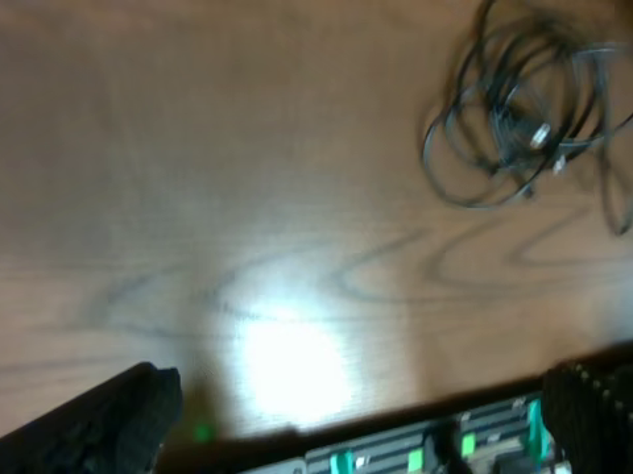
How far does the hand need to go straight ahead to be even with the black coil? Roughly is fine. 36 centimeters.
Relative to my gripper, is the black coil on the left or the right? Right.
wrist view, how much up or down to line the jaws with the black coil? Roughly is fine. Up: 6 centimeters.
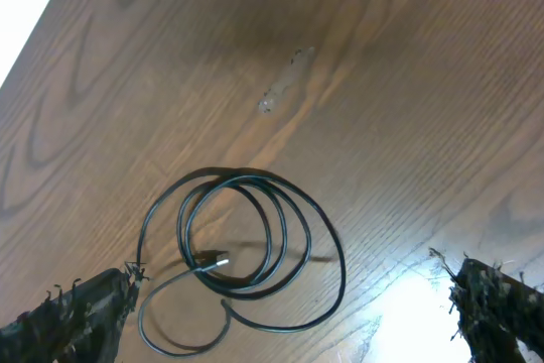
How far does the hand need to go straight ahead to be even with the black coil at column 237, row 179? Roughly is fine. 24 centimeters.
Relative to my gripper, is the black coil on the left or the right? Left.
